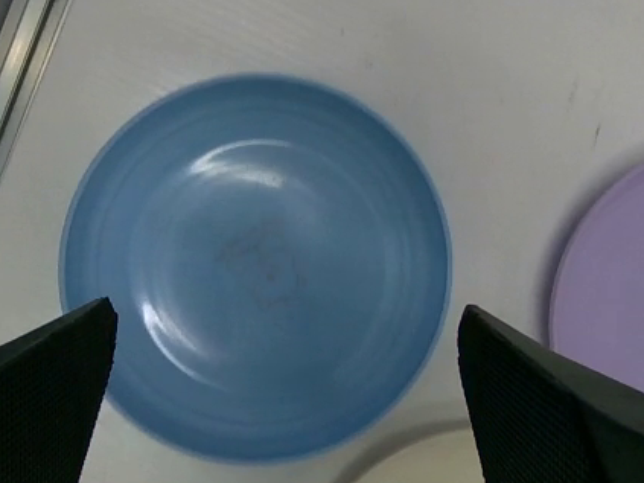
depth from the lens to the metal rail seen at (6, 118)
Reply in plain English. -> The picture puts the metal rail seen at (6, 118) at a depth of 31.9 cm.
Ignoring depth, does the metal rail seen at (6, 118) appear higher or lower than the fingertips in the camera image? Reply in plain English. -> The metal rail seen at (6, 118) is higher in the camera image.
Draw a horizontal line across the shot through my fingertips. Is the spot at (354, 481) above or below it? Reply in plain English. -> In the shot, the spot at (354, 481) is below the fingertips.
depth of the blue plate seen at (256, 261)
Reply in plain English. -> The picture puts the blue plate seen at (256, 261) at a depth of 32.1 cm.
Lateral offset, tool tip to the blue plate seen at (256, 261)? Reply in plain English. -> In the left-right direction, the blue plate seen at (256, 261) is displaced from the claw by 2.3 cm to the left.
